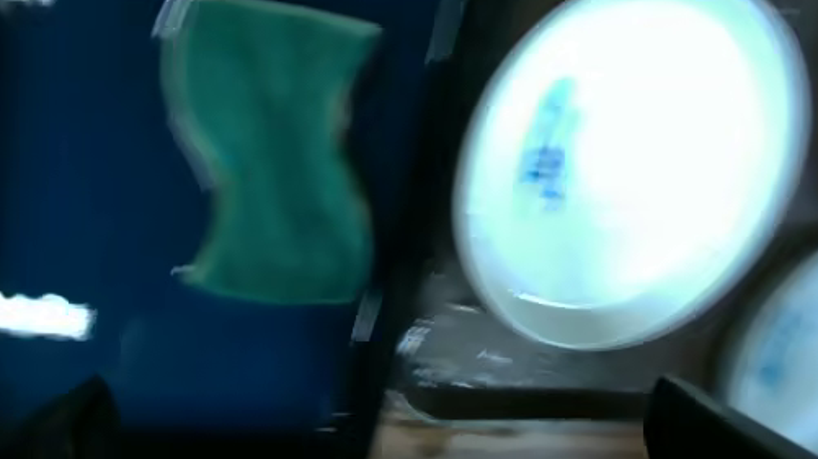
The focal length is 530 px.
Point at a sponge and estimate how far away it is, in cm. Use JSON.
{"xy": [263, 59], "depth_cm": 18.3}
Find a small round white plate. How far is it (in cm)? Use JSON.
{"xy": [631, 162], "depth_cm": 26.9}
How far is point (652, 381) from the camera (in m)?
0.334
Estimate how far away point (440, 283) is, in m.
0.269
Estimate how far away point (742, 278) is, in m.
0.322
